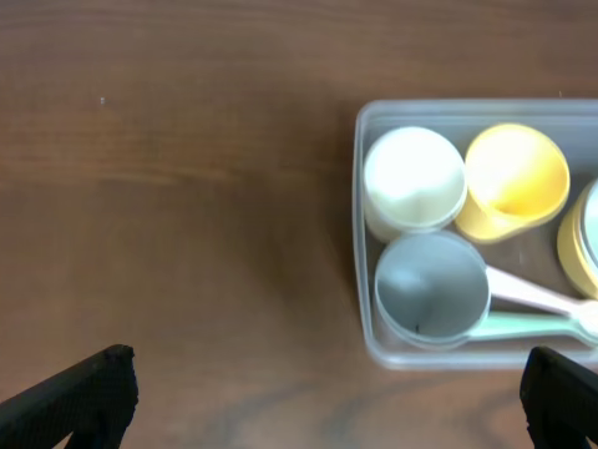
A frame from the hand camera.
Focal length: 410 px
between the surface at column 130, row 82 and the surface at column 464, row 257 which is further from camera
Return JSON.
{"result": "surface at column 130, row 82"}
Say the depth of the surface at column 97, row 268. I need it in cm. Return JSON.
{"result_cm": 36.3}
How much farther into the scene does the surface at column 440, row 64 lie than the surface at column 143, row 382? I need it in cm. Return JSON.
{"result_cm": 9.3}
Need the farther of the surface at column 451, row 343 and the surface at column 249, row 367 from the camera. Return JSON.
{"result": "surface at column 249, row 367"}
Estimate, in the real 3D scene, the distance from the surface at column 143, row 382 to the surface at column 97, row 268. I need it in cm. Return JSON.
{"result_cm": 10.7}
